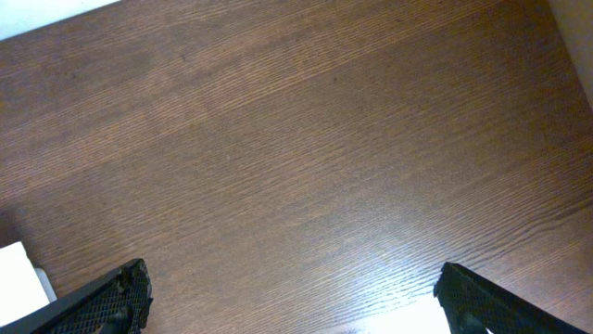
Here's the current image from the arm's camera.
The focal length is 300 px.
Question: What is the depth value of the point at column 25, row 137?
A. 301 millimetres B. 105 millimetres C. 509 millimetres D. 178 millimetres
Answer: A

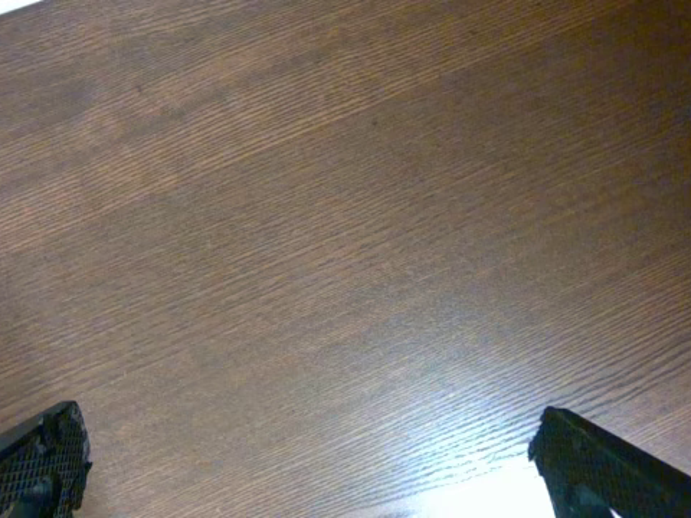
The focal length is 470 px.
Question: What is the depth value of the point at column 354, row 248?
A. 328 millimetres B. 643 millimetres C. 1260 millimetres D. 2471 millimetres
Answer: A

